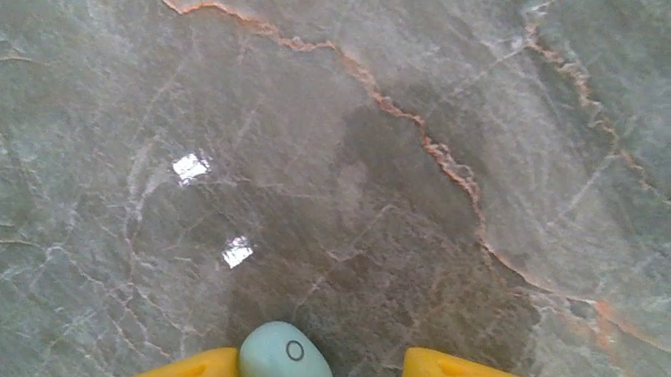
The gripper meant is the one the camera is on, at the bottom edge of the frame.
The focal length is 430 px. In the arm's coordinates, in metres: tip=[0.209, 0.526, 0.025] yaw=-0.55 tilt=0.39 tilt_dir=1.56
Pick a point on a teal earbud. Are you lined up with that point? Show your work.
Teal earbud: at (286, 372)
Going straight down, the gripper lands at: (323, 367)
Gap right in the image ≈ -0.005 m
Gap up in the image ≈ 0.004 m
Image right, in the arm's axes = (cos(yaw), sin(yaw)) = (cos(-0.55), sin(-0.55)) = (0.853, -0.523)
Image up, in the arm's axes = (-sin(yaw), cos(yaw)) = (0.523, 0.853)
Move = gap right * image right + gap up * image up = -0.005 * (0.853, -0.523) + 0.004 * (0.523, 0.853) = (-0.002, 0.006) m
Target = tip + move = (0.209, 0.526) + (-0.002, 0.006) = (0.207, 0.532) m
Distance to move = sqrt((-0.002)^2 + 0.006^2) = 0.006 m
Lined up (within 0.02 m)? 0.006 < 0.02, so yes
